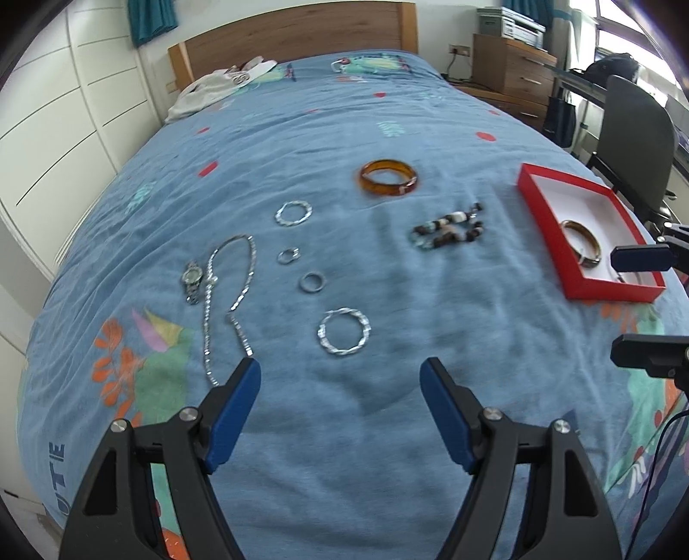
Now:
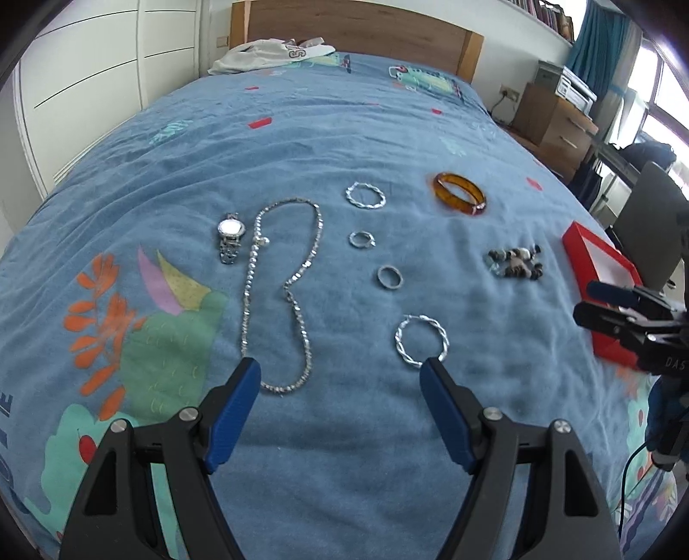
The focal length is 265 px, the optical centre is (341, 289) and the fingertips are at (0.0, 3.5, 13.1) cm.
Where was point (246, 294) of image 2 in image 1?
[205, 324]
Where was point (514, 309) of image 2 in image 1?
[445, 277]
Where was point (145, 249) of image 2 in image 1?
[136, 308]
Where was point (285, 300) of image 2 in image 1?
[230, 322]
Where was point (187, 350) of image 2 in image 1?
[173, 374]
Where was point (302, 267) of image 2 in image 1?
[242, 293]
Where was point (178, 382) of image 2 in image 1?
[172, 399]
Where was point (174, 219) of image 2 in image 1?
[152, 279]
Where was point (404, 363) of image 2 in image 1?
[327, 353]
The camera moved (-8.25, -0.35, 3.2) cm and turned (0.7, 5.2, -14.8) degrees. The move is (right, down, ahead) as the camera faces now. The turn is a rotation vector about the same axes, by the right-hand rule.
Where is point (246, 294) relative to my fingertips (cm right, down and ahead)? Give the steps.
In image 1: (205, 324)
Lens distortion: too large to triangulate
Depth: about 17.7 cm
Right of the camera: about -6.6 cm
Down from the camera: about 0.3 cm
From the fingertips = (right, down, depth) - fingertips = (-6.6, 0.3, 17.7) - (0.0, 3.5, 13.1) = (-6.6, -3.2, 4.6) cm
Between the fingers? no
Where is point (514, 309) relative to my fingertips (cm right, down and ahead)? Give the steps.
In image 1: (445, 277)
Lens distortion: too large to triangulate
Depth: about 19.7 cm
Right of the camera: about 15.3 cm
Down from the camera: about 1.7 cm
From the fingertips = (right, down, depth) - fingertips = (15.3, 1.7, 19.7) - (0.0, 3.5, 13.1) = (15.3, -1.8, 6.6) cm
Between the fingers? no
